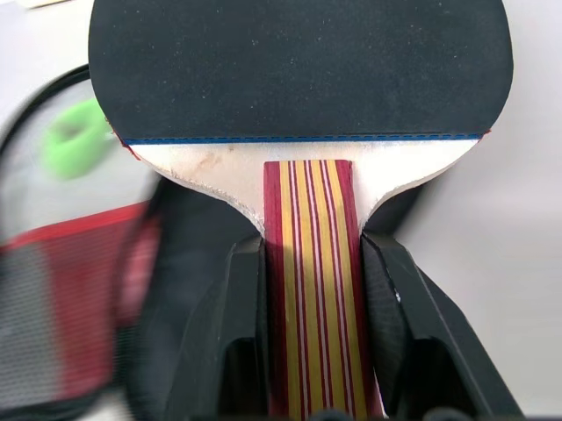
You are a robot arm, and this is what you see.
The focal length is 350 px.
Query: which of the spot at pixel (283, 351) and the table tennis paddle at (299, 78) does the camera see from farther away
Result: The table tennis paddle at (299, 78)
